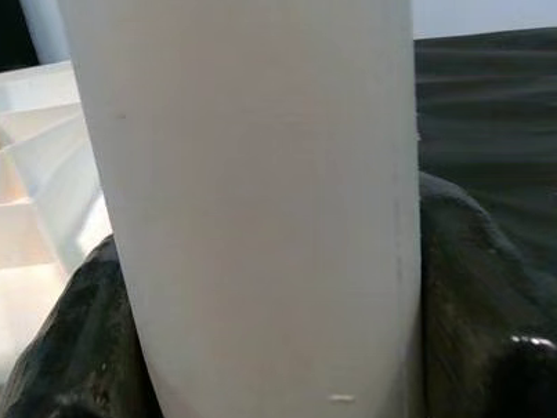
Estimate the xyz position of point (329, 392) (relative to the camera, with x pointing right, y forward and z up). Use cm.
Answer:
(0.6, 6.7, -2.1)

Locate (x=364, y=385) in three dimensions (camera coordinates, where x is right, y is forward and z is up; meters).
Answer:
(0.010, 0.068, -0.020)

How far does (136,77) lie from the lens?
54mm

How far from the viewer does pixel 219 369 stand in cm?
6.4

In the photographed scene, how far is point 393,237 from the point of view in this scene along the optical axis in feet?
0.208

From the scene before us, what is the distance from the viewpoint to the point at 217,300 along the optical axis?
6.0cm

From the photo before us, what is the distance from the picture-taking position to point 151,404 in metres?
0.067

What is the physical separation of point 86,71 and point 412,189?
3.8 cm

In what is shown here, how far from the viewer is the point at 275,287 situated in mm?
60

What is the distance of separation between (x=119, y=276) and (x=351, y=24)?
3.9 cm

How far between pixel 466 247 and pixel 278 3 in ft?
0.113

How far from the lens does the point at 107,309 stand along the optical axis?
0.207 ft

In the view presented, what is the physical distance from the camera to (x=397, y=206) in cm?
6.3

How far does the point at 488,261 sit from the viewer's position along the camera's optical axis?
0.064m

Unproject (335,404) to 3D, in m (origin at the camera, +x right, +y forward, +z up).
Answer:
(0.006, 0.067, -0.022)
